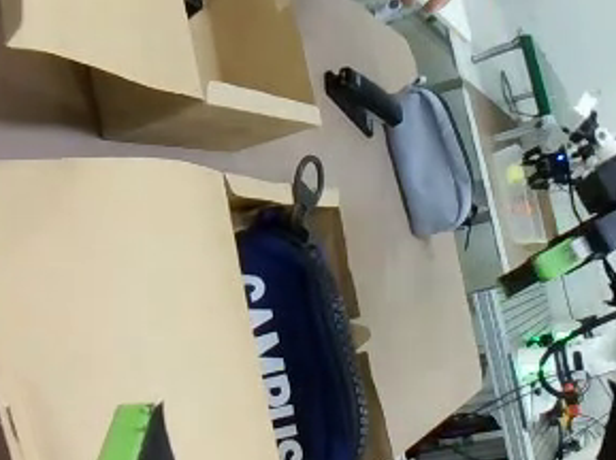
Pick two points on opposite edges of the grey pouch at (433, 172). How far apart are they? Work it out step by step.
Physical span ≈ 22.2 cm
Opposite edges: (412, 85), (448, 230)
Span in pixels = √((448 − 412)² + (230 − 85)²) = 149 px
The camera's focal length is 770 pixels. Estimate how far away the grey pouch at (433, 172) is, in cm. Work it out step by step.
Depth = focal length × physical span ÷ span in pixels = 770 × 22.2 ÷ 149 = 114.7 cm
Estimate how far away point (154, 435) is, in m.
0.131
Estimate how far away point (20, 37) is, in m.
0.296
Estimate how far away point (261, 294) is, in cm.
56.2
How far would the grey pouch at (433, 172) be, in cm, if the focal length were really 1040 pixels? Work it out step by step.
Depth = focal length × physical span ÷ span in pixels = 1040 × 22.2 ÷ 149 = 155.0 cm
